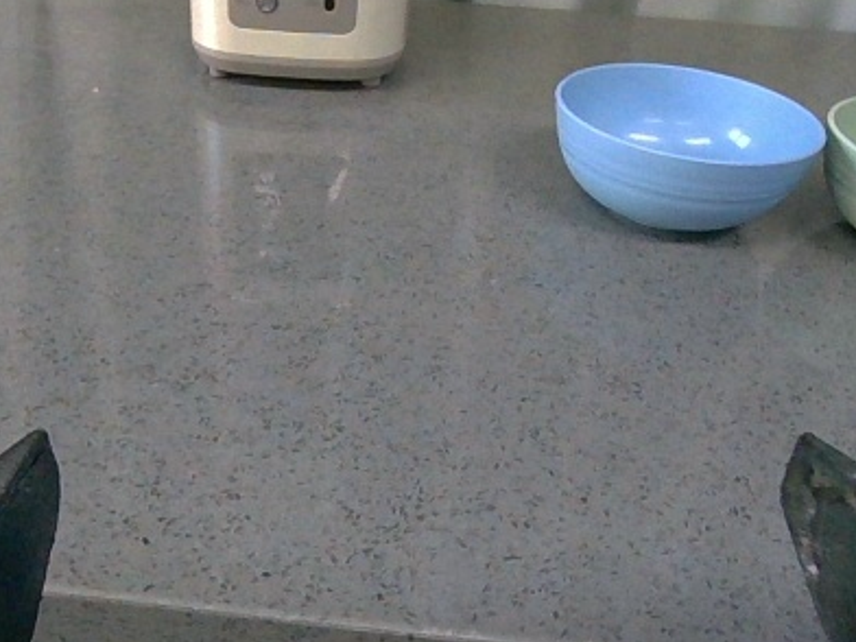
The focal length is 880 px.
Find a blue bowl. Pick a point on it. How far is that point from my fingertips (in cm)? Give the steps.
Where the fingertips would meet: at (408, 465), depth ≈ 10.2 cm
Blue bowl: at (654, 125), depth ≈ 50.8 cm
Forward = object depth − fingertip depth = 50.8 − 10.2 = 40.6 cm
Right of the fingertips ≈ 18.0 cm
Down from the fingertips ≈ -11.3 cm
Total distance = √(forward² + right² + down²) = √(40.6² + 18.0² + (-11.3)²) = 45.8 cm
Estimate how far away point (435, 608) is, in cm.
25.8
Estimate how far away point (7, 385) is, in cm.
33.3
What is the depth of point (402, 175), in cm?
49.8
